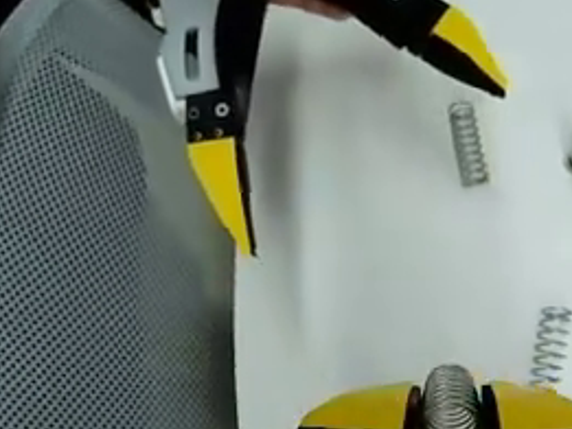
Query: Estimate how far the surface at 215,158 lies from the surface at 470,44 in the physical scene.
Result: Looks like 12.6 centimetres.
Query: Which is more close to camera, the surface at 215,158 or the spring located at 450,412?
Result: The spring located at 450,412, it seems.
Query: Is it the case that the surface at 332,147 is closer to the camera than the surface at 299,392?
Result: nope
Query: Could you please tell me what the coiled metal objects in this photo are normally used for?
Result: Storing energy and pushing back
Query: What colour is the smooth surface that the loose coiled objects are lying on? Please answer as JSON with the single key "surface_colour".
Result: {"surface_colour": "white"}
Query: In the actual world, the spring located at 450,412 is how far from the surface at 332,147?
Result: Around 20.5 centimetres, point to point.
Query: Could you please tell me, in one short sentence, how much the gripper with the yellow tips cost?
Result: I'm sorry, but I can't tell its price from the photo.
